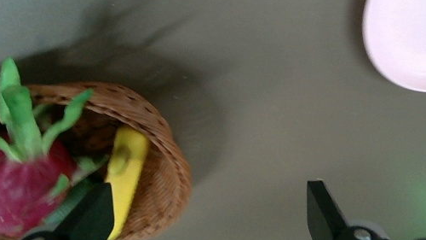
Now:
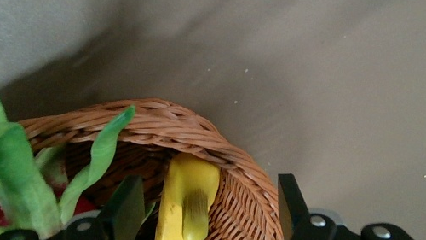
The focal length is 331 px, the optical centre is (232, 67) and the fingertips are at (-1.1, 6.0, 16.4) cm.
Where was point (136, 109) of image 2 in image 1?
[99, 91]
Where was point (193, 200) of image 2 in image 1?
[120, 151]
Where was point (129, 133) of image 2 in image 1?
[91, 104]
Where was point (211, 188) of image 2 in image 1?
[136, 147]
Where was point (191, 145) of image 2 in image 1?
[129, 119]
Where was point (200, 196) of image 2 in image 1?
[125, 149]
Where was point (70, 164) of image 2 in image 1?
[55, 117]
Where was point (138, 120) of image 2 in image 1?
[99, 97]
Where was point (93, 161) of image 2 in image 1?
[65, 117]
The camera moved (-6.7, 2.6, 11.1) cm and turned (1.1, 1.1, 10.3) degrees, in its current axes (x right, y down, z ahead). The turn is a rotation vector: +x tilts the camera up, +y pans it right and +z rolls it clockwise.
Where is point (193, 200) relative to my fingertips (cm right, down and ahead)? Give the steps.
Same point in image 1: (120, 151)
Lens distortion: small
Corrected for the turn = (120, 151) rotated by (-1.1, -1.1, -10.3) degrees = (130, 178)
Shift in x = 130 - 193 = -63 px
Pixels from centre = 130 - 232 = -102 px
Depth = (focal length * move right - pixels from centre * move ahead) / shift = (331 * (-6.7) - (-102) * 11.1) / (-63) = (-2217.7 - (-1132.2)) / (-63) = -1085.5 / (-63) = 17.2 cm
Right of the camera = (x - centre x) * depth / focal length = (193 - 232) * 17.2 / 331 = -2.0 cm
Down from the camera = (y - centre y) * depth / focal length = (200 - 67) * 17.2 / 331 = 6.9 cm
Offset = (right, down, depth) - fingertips = (-2.0, 6.9, 17.2) - (-1.1, 6.0, 16.4) = (-0.9, 0.9, 0.8) cm
Would the fingertips close on that exact spot? maybe
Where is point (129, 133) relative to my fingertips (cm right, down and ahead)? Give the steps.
Same point in image 1: (91, 104)
Lens distortion: small
Corrected for the turn = (91, 104) rotated by (-1.1, -1.1, -10.3) degrees = (93, 136)
Shift in x = 93 - 129 = -36 px
Pixels from centre = 93 - 232 = -139 px
Depth = (focal length * move right - pixels from centre * move ahead) / shift = (331 * (-6.7) - (-139) * 11.1) / (-36) = (-2217.7 - (-1542.9)) / (-36) = -674.8 / (-36) = 18.7 cm
Right of the camera = (x - centre x) * depth / focal length = (129 - 232) * 18.7 / 331 = -5.8 cm
Down from the camera = (y - centre y) * depth / focal length = (133 - 67) * 18.7 / 331 = 3.7 cm
Offset = (right, down, depth) - fingertips = (-5.8, 3.7, 18.7) - (-1.1, 6.0, 16.4) = (-4.7, -2.3, 2.3) cm
Would the fingertips close on that exact spot? no
